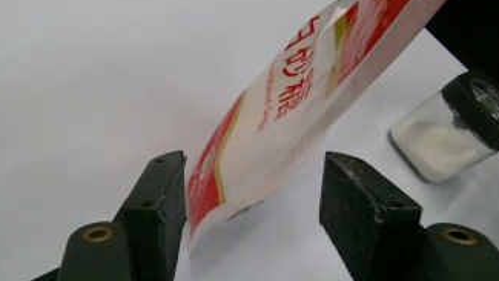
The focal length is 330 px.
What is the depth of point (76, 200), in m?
0.193
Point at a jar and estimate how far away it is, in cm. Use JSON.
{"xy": [458, 128], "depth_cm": 28.9}
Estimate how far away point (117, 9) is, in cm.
28.6
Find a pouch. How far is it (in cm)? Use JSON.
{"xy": [295, 97], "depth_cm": 14.4}
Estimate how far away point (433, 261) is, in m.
0.065
